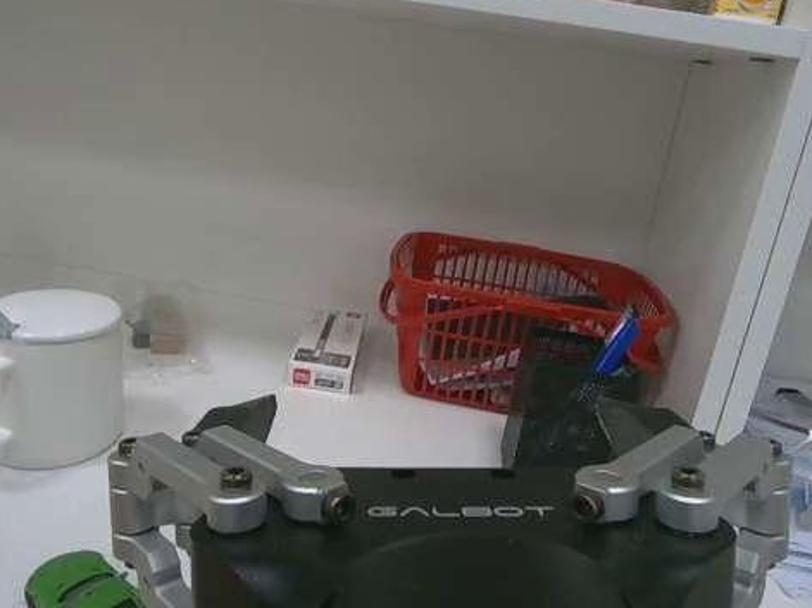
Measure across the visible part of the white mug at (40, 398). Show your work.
Actual size ≈ 12.0 cm
Opposite edges: (40, 290), (40, 467)
Size in pixels = 467 - 290 = 177 px
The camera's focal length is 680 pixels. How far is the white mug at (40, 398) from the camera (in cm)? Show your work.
Depth = focal length × actual size / size in pixels = 680 × 12.0 / 177 = 46.1 cm
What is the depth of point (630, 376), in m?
0.45
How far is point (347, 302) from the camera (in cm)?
77.0
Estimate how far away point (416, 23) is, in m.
0.68
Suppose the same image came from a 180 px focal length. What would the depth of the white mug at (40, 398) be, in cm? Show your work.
Depth = focal length × actual size / size in pixels = 180 × 12.0 / 177 = 12.2 cm
